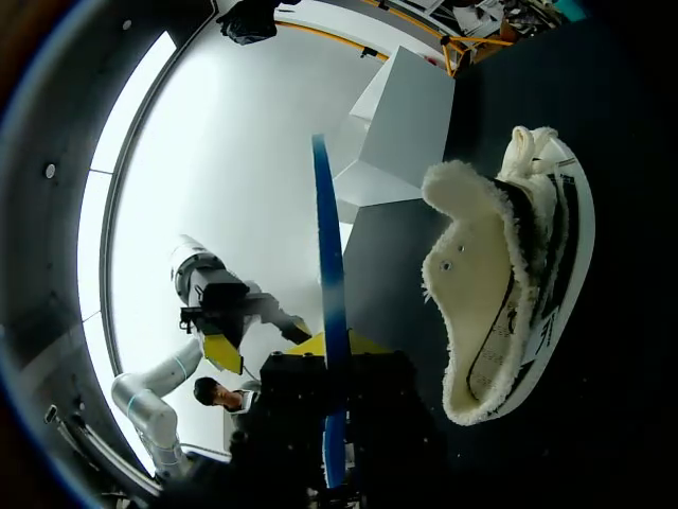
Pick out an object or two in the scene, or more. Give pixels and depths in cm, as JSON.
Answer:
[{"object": "shoe", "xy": [509, 285], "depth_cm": 15.5}]

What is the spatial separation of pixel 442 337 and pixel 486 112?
32.8cm

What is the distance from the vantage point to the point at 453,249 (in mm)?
149

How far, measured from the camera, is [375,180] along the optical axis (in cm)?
37.2

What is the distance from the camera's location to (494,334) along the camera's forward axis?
0.513ft

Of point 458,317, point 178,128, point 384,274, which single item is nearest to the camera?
point 458,317

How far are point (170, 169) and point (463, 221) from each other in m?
1.857

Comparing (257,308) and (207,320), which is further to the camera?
(257,308)

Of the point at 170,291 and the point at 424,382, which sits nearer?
the point at 424,382

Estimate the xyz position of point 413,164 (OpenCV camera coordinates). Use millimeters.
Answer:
(117, -140, 323)

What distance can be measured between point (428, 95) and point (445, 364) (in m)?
0.424

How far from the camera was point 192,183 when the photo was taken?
4.268 ft

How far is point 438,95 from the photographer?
0.312 metres

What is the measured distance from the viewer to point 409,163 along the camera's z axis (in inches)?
12.63

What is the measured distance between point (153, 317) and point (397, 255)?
6.481 ft

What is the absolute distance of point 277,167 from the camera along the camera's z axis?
1416 millimetres

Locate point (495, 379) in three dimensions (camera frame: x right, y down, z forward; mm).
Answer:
(127, 104, 128)

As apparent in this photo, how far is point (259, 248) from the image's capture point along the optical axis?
58.72 inches
